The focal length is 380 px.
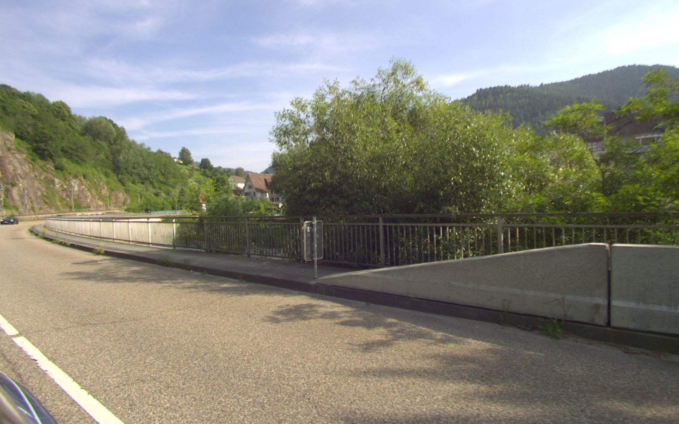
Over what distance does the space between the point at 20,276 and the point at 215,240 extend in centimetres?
505

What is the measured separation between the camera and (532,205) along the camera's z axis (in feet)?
21.6

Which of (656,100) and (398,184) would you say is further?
(398,184)

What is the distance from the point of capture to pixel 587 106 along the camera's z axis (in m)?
5.25

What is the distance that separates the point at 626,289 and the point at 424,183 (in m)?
4.16

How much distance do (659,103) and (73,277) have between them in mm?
12555

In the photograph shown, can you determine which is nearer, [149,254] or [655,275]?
[655,275]

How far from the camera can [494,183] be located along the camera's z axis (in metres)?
7.25

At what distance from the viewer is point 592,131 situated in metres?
5.64

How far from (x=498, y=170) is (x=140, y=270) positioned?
983 cm

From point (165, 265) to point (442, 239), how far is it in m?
7.98

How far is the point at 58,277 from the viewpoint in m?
9.75

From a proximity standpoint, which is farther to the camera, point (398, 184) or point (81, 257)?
point (81, 257)

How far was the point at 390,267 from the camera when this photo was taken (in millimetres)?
8021

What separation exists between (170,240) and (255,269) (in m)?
6.71

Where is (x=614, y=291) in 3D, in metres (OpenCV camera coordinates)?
(3.11, 0.87, 4.40)

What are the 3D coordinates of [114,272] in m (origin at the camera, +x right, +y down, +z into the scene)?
(-6.30, 1.64, 10.61)

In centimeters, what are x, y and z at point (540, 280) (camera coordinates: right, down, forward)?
(252, 84, 486)

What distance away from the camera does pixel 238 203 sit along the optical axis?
1297cm

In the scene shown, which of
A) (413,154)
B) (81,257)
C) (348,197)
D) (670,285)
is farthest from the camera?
(81,257)

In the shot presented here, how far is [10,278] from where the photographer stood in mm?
9725

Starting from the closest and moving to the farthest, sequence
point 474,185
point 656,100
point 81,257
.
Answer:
point 656,100
point 474,185
point 81,257

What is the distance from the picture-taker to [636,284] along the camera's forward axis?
169 inches
